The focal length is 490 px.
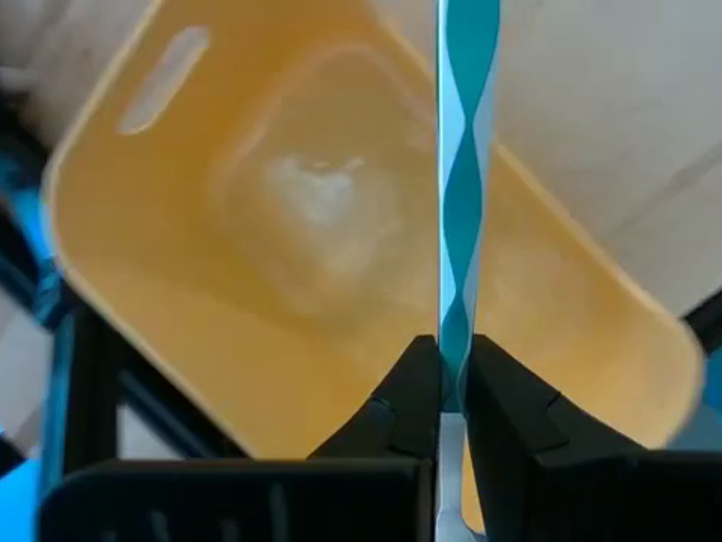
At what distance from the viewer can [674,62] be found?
0.17 metres

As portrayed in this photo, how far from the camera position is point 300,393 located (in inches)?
8.54

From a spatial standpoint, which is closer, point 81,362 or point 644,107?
point 644,107

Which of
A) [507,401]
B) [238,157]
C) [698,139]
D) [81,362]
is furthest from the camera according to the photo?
[238,157]

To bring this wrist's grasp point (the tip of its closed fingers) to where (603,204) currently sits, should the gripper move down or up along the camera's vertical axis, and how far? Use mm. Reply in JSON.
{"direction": "up", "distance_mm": 48}

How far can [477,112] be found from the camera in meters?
0.07

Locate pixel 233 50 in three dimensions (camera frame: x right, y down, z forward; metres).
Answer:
(-0.050, -0.088, 0.199)

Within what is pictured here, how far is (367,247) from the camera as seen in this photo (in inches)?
9.03

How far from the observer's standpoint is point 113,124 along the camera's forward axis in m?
0.18

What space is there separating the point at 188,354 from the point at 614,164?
184 millimetres

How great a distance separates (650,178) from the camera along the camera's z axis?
0.615 ft

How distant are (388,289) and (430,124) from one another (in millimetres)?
78

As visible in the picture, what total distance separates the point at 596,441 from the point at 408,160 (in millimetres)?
169

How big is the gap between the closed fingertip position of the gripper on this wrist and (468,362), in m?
0.02

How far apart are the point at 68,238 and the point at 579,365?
0.21 metres

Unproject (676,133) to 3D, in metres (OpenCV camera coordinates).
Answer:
(0.124, -0.054, 0.180)

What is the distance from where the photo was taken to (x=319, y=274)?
0.24 m

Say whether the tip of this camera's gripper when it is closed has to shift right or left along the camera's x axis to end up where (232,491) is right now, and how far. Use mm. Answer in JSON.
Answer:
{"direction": "left", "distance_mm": 29}

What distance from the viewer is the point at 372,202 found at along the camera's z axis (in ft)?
0.73

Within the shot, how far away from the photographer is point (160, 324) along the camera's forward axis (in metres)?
0.19

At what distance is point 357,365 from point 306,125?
115 millimetres

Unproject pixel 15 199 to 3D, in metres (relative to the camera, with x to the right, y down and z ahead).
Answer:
(-0.166, -0.034, 0.250)

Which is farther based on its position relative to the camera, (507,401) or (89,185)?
(89,185)

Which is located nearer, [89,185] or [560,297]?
[89,185]

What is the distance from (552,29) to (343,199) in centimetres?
11.1

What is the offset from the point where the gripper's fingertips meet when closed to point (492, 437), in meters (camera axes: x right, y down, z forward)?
(0.000, 0.005, -0.037)

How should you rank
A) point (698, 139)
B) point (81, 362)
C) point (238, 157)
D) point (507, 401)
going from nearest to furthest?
point (507, 401), point (698, 139), point (81, 362), point (238, 157)
